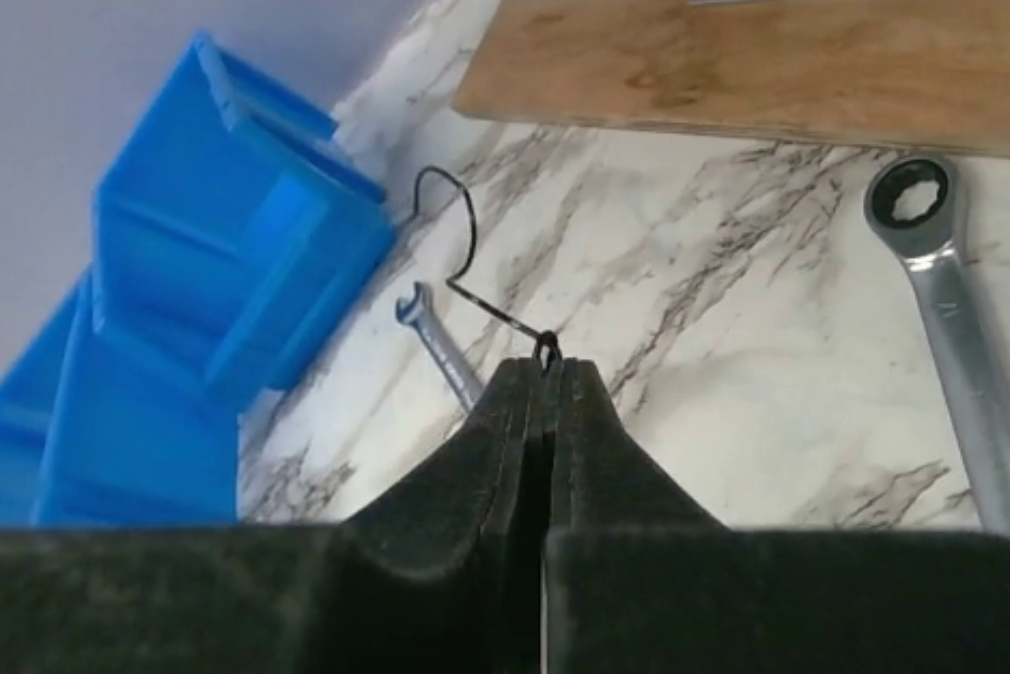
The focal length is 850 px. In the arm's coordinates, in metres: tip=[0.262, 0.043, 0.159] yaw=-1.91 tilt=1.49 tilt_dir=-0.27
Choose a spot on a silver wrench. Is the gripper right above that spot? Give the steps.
Silver wrench: at (1008, 498)
Spot straight below the gripper: (916, 552)
Gap right in the image ≈ 0.031 m
Gap up in the image ≈ 0.008 m
Image right, in the arm's axes = (cos(yaw), sin(yaw)) = (cos(-1.91), sin(-1.91)) = (-0.333, -0.943)
Image up, in the arm's axes = (-sin(yaw), cos(yaw)) = (0.943, -0.333)
Move = gap right × image right + gap up × image up = 0.031 × (-0.333, -0.943) + 0.008 × (0.943, -0.333) = (-0.003, -0.032) m
New position = tip + move = (0.262, 0.043) + (-0.003, -0.032) = (0.259, 0.011) m
Distance to move = √((-0.003)² + (-0.032)²) = 0.032 m
Lined up (within 0.02 m)? 0.032 ≥ 0.02, so no
